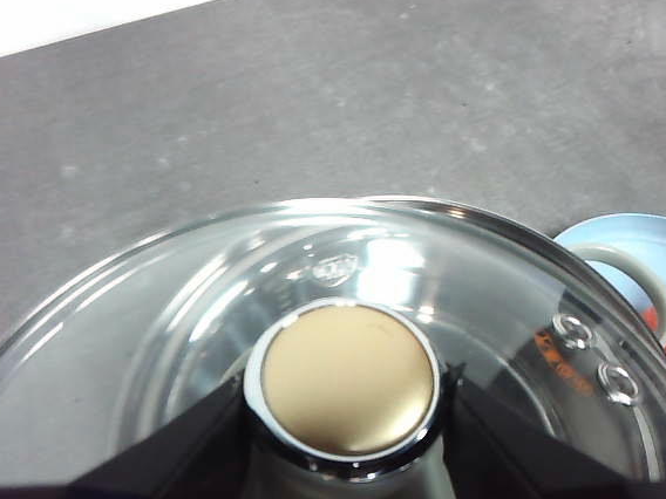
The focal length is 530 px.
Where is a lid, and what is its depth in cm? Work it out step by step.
Pixel: (198, 316)
Opposite edges: (5, 343), (652, 338)
Size in pixels = √((652 - 5)² + (343 - 338)²) = 647 px
Physical size ≈ 20.2 cm
Depth = focal length × physical size / size in pixels = 530 × 20.2 / 647 = 16.5 cm
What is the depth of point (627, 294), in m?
0.321
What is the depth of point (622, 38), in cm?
58.7
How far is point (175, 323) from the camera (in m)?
0.172
